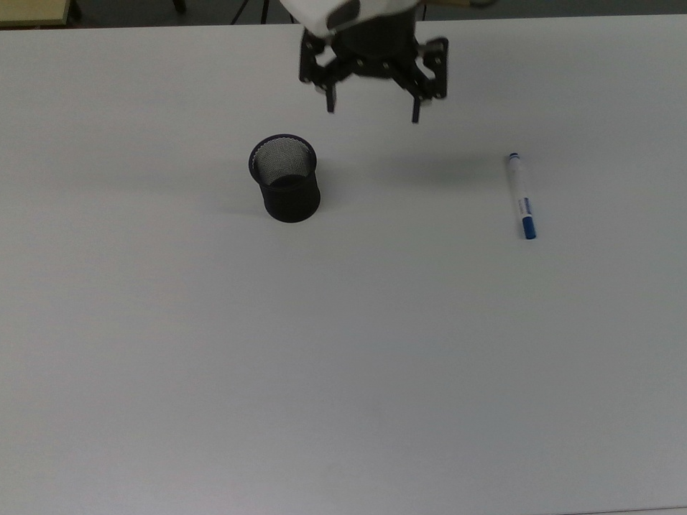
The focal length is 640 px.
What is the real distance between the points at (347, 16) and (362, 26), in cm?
4.0
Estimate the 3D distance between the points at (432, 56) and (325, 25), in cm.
13.5
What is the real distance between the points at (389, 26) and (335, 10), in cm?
6.8
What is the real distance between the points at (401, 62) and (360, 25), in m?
0.08
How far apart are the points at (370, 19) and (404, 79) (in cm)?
9.4
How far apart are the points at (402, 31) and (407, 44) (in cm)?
3.1
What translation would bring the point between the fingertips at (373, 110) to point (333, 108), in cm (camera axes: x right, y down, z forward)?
-4.3, 0.0, -1.2
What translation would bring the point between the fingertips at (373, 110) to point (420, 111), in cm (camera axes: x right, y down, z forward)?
5.1, 0.5, -1.8
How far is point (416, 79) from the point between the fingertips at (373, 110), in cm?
6.5
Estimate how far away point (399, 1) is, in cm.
52.6
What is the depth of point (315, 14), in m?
0.49
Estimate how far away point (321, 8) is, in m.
0.49
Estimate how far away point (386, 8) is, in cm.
52.6
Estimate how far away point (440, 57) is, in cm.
60.7
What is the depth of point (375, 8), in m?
0.52
